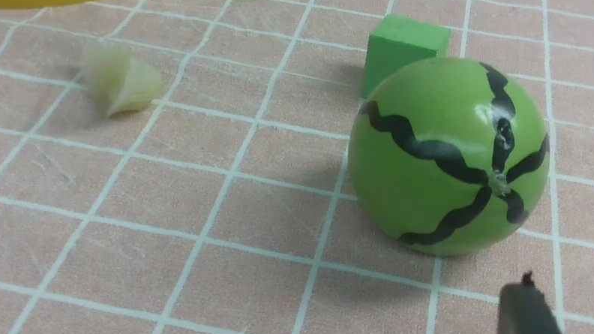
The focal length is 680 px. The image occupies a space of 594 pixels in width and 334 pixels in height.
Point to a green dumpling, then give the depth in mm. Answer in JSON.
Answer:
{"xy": [120, 80], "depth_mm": 336}

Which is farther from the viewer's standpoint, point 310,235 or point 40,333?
point 310,235

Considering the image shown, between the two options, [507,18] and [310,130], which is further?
[507,18]

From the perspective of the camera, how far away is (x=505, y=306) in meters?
0.11

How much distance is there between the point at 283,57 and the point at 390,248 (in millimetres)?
145

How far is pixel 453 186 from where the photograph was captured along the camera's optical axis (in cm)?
23.1

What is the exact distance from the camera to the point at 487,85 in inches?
9.32

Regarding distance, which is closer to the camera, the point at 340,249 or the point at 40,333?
the point at 40,333

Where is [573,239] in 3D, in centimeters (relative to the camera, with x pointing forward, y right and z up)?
(28.5, 11.7, -3.0)

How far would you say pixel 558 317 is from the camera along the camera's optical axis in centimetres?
25.6

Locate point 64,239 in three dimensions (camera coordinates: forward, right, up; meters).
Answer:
(0.281, -0.094, -0.029)

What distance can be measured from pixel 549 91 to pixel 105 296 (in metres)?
0.25

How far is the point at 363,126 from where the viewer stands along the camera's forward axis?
0.25m

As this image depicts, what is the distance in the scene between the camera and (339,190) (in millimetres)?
304

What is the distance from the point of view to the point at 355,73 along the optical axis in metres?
0.37

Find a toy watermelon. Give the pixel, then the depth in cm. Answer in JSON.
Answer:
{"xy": [447, 157], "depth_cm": 22.8}

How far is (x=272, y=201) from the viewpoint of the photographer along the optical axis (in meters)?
0.30

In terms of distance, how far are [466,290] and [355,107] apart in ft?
0.39

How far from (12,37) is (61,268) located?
174mm
